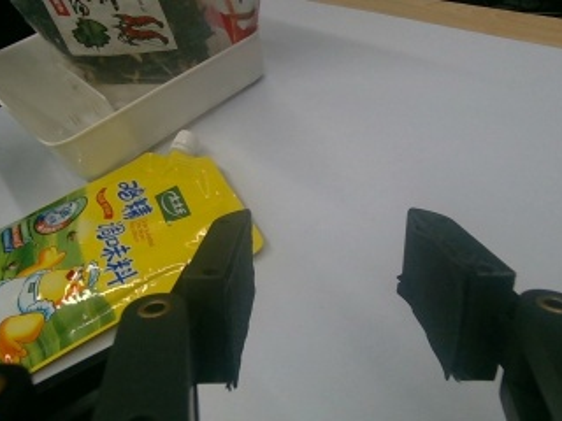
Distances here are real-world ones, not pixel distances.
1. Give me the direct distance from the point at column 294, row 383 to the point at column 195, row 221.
about 13.3 centimetres
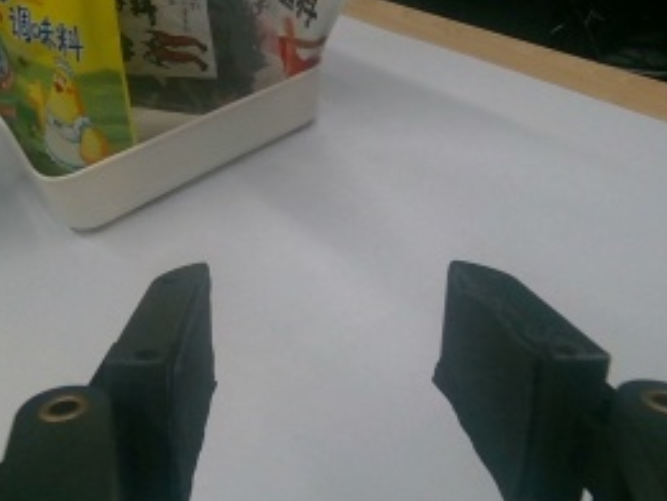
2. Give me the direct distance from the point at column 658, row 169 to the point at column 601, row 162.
about 3.3 centimetres
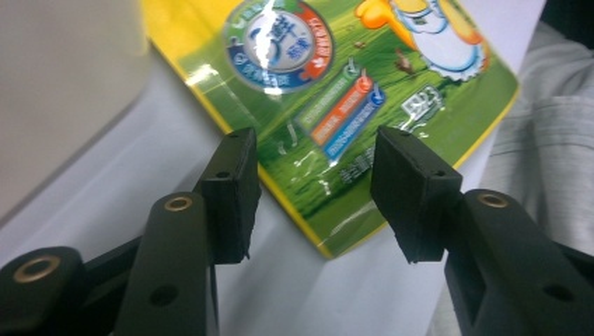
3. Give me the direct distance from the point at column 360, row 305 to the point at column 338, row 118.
about 6.8 centimetres
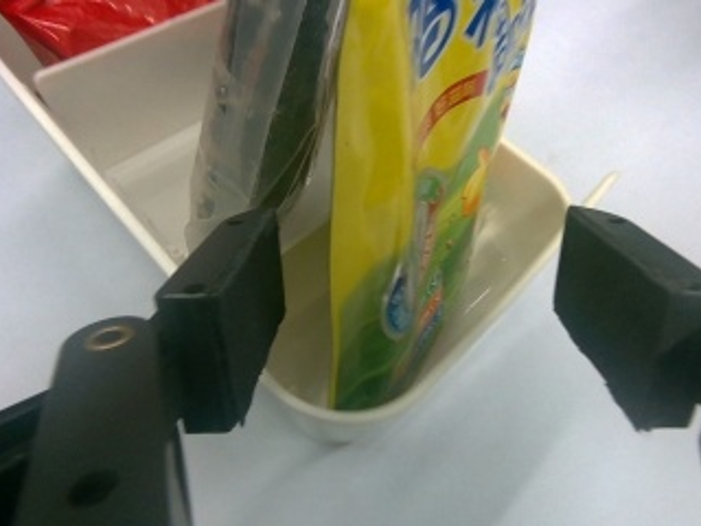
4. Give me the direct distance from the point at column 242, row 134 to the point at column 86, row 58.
about 12.5 centimetres
